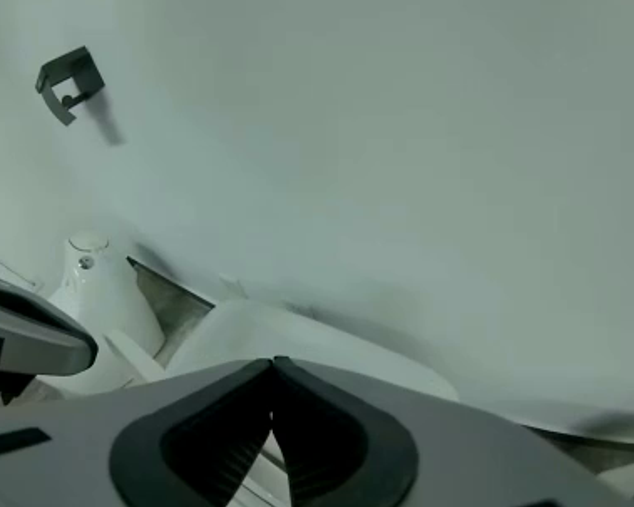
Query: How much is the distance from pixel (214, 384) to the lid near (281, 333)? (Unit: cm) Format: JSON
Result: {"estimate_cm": 22}
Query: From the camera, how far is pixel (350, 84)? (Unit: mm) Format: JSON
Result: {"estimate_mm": 223}
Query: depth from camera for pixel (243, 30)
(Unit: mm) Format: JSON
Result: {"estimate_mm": 212}
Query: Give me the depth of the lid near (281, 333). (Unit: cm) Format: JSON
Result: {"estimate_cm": 30}
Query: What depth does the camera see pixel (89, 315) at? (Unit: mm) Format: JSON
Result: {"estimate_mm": 667}
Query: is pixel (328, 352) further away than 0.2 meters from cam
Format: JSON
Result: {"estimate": true}
